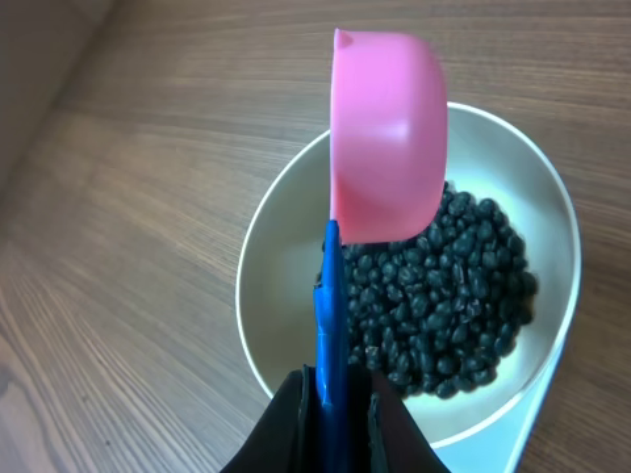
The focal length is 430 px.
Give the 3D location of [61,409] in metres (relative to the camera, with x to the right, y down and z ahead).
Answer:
(-0.264, 0.180, 0.457)

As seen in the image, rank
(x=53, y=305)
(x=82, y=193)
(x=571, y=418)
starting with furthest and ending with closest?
(x=82, y=193) > (x=53, y=305) > (x=571, y=418)

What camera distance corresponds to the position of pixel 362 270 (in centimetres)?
24.2

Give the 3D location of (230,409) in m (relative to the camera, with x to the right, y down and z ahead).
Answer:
(-0.066, 0.137, 0.340)

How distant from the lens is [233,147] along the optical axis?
0.451 m

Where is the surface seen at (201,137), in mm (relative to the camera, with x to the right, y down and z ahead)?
(-127, -112, 489)

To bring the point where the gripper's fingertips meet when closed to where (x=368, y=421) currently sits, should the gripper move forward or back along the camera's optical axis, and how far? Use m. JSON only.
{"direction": "back", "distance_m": 0.019}

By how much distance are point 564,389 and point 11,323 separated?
25.11 inches

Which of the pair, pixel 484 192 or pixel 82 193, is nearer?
pixel 484 192

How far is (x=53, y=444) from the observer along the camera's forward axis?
0.444 metres

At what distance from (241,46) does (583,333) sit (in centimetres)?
46.2

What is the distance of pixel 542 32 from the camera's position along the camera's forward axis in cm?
30.4

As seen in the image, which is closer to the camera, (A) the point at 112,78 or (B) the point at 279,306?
(B) the point at 279,306

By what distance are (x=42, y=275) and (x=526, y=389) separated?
0.606 m

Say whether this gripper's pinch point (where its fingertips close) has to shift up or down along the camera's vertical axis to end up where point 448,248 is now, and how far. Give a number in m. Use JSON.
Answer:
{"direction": "up", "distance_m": 0.028}

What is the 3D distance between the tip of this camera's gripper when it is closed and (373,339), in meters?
0.142

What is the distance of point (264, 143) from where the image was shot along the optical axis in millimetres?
428

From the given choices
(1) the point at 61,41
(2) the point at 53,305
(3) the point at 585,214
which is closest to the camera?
(3) the point at 585,214

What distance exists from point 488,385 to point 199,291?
0.916 ft

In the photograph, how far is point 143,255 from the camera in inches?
18.49

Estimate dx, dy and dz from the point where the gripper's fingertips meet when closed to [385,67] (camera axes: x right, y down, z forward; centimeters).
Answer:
(1.5, -8.2, 2.5)

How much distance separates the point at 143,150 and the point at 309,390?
1.735ft

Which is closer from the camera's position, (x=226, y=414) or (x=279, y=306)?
(x=279, y=306)

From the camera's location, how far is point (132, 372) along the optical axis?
0.418 metres

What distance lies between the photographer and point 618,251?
9.14 inches

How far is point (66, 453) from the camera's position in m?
0.430

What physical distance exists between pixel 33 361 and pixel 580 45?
0.631 m
